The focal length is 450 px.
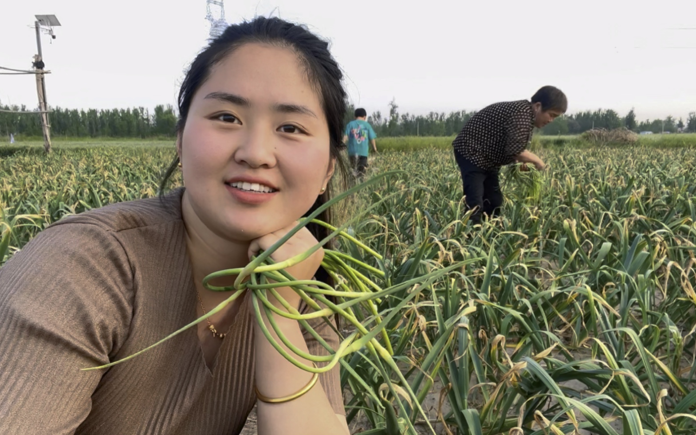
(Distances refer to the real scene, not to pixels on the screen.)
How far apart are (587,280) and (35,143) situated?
2807 centimetres

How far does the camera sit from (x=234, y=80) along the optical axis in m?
0.80

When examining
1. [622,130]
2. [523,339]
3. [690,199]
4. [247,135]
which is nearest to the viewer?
[247,135]

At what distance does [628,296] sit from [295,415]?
1438mm

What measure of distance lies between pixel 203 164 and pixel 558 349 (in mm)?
1608

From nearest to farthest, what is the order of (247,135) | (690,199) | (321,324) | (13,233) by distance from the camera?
(247,135) < (321,324) < (13,233) < (690,199)

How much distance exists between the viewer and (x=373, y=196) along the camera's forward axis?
380cm

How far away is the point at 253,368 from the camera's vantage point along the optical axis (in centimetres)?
102

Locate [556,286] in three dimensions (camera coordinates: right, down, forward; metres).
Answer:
(0.80, 0.27, 1.72)

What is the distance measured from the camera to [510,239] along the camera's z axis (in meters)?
2.51

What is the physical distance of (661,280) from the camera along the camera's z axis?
2290mm

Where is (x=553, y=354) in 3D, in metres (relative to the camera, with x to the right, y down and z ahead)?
(0.86, 0.57, 1.87)

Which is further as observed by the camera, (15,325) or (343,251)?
(343,251)

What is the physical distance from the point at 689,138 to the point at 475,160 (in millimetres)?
34804

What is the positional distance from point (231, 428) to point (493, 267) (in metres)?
1.33

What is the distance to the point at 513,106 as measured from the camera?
353cm

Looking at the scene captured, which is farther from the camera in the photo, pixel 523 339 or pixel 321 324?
pixel 523 339

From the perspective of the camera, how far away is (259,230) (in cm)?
81

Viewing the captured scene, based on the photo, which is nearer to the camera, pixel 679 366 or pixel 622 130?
pixel 679 366

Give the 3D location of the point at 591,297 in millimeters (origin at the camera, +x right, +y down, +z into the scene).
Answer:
(772, 254, 1417)

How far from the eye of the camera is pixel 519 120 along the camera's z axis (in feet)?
11.5

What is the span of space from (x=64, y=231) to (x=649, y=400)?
1266 millimetres

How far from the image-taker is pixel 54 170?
6.26 meters
